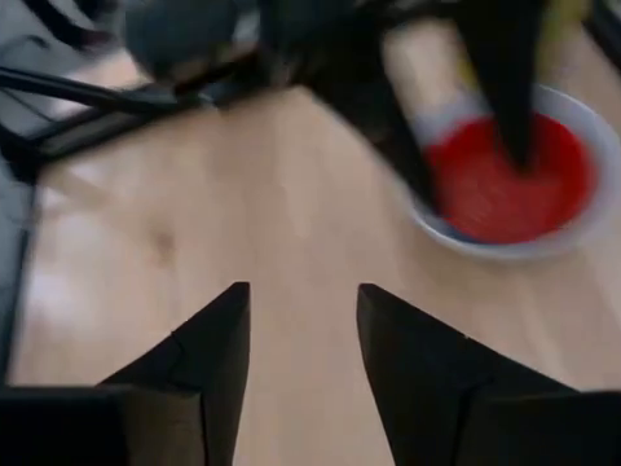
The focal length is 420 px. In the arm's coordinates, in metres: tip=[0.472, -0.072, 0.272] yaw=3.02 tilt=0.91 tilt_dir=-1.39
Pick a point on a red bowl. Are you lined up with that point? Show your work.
Red bowl: pixel (500, 183)
Spot straight below the gripper: (407, 410)
Error right in the image ≈ 0.106 m
Error up in the image ≈ 0.178 m
Image right, in the arm's axes = (cos(yaw), sin(yaw)) = (cos(3.02), sin(3.02)) = (-0.993, 0.121)
Image up, in the arm's axes = (-sin(yaw), cos(yaw)) = (-0.121, -0.993)
Move = error right × image right + error up × image up = 0.106 × (-0.993, 0.121) + 0.178 × (-0.121, -0.993) = (-0.127, -0.164) m
New position = tip + move = (0.472, -0.072) + (-0.127, -0.164) = (0.345, -0.236) m
Length of the move = √((-0.127)² + (-0.164)²) = 0.207 m
Lined up (within 0.02 m)? 0.207 ≥ 0.02, so no
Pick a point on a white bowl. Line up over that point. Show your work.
White bowl: pixel (600, 155)
Spot straight below the gripper: (407, 410)
Error right in the image ≈ 0.174 m
Error up in the image ≈ 0.171 m
Image right, in the arm's axes = (cos(yaw), sin(yaw)) = (cos(3.02), sin(3.02)) = (-0.993, 0.121)
Image up, in the arm's axes = (-sin(yaw), cos(yaw)) = (-0.121, -0.993)
Move = error right × image right + error up × image up = 0.174 × (-0.993, 0.121) + 0.171 × (-0.121, -0.993) = (-0.193, -0.149) m
New position = tip + move = (0.472, -0.072) + (-0.193, -0.149) = (0.279, -0.221) m
Length of the move = √((-0.193)² + (-0.149)²) = 0.244 m
Lined up already (within 0.02 m)? 0.244 ≥ 0.02, so no
